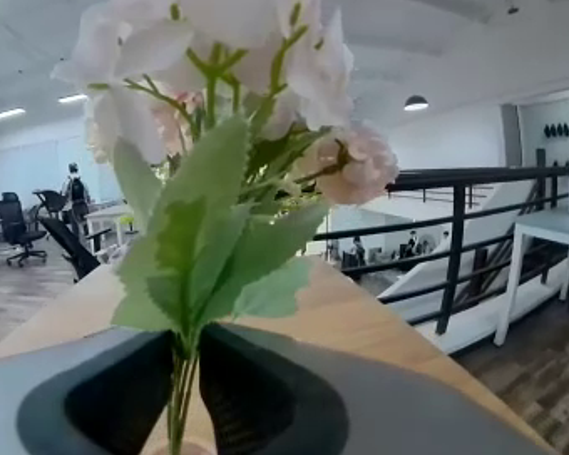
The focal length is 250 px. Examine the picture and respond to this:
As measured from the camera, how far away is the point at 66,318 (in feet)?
1.348

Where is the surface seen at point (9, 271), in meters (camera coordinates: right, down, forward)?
(-3.520, 0.735, 2.025)

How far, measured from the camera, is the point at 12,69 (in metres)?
2.329

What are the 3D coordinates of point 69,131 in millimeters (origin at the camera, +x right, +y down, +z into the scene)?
(-4472, -2090, 3819)

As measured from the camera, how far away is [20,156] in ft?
11.046

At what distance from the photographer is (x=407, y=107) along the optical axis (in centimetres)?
518.1

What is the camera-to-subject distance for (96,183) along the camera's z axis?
4.251m

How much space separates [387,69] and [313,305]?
712.7cm

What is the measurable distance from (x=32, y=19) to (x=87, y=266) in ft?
12.629

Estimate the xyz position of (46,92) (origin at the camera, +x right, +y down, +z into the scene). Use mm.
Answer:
(-4899, -2961, 3307)

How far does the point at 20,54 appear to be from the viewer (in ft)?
6.968

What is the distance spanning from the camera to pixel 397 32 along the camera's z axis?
13.941 ft

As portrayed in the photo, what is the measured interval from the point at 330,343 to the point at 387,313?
0.566 ft

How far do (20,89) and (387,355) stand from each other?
7.107 metres

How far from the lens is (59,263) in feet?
8.625

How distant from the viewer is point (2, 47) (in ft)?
5.673

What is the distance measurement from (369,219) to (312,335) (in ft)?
28.948
